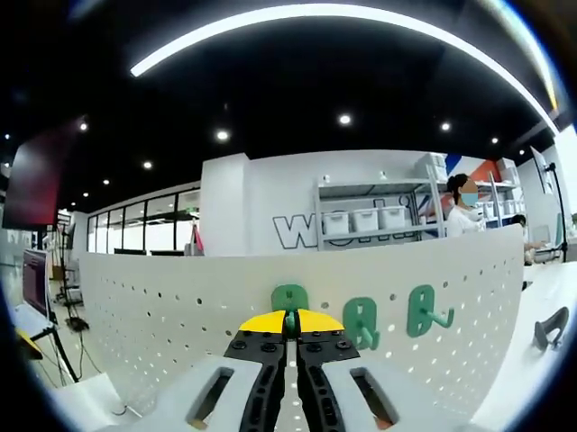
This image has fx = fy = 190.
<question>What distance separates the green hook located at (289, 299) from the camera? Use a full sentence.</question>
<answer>Along the camera's viewing axis, the green hook located at (289, 299) is 0.12 meters out.</answer>
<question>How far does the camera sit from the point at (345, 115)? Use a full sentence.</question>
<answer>The depth of the point at (345, 115) is 2.00 meters.</answer>
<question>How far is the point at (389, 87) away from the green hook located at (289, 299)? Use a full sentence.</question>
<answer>As the crow flies, the point at (389, 87) to the green hook located at (289, 299) is 2.66 meters.</answer>
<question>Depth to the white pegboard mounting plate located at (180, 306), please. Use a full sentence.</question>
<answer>In camera coordinates, the white pegboard mounting plate located at (180, 306) has a depth of 0.14 meters.</answer>
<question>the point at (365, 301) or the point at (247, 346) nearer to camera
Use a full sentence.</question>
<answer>Comparing how far the point at (365, 301) and the point at (247, 346) are from the camera, the nearer is the point at (247, 346).</answer>
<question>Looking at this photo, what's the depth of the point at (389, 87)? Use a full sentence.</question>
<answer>The distance between the camera and the point at (389, 87) comes out to 1.71 meters.</answer>
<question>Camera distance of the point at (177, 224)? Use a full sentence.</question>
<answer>From where the picture was taken, the point at (177, 224) is about 3.35 meters away.</answer>
